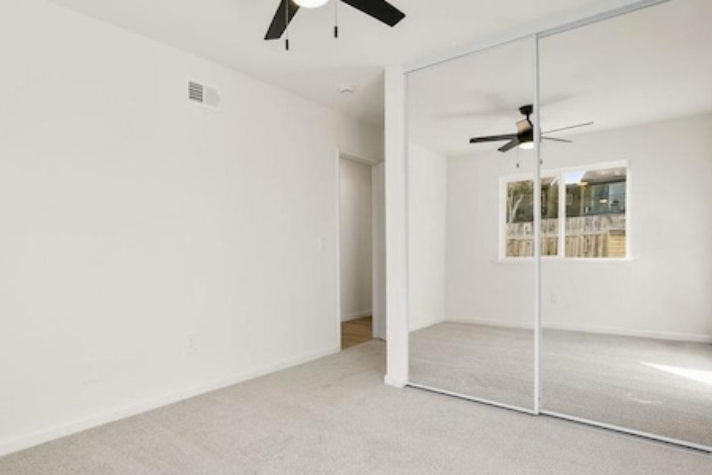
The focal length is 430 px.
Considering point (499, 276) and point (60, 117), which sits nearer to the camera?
point (60, 117)

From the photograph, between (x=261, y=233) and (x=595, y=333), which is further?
(x=261, y=233)

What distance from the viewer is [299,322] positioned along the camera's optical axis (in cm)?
421

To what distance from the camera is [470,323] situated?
3713 millimetres

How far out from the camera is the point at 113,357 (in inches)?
108

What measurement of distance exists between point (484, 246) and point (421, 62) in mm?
1550

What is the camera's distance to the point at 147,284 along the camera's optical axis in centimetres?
298

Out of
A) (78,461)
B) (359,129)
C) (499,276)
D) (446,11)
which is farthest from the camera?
(359,129)

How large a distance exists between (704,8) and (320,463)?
3.31 m

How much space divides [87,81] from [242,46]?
111 cm

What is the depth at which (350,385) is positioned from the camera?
11.6ft

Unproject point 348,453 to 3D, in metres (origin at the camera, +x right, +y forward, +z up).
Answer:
(-0.05, 2.33, -1.20)

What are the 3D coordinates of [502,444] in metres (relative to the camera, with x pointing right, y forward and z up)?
(0.84, 2.52, -1.21)

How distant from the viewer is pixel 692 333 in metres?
2.86

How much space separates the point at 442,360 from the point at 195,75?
3.15 metres

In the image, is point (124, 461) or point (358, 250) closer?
point (124, 461)

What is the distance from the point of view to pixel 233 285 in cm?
358

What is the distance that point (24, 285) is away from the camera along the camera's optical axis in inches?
92.8

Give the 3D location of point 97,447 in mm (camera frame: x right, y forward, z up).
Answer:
(-1509, 2334, -1222)

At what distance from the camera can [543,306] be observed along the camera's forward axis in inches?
122

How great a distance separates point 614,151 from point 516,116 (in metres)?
0.69

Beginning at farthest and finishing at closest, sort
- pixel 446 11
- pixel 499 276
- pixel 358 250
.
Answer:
pixel 358 250 → pixel 499 276 → pixel 446 11

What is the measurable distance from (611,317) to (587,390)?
1.84ft
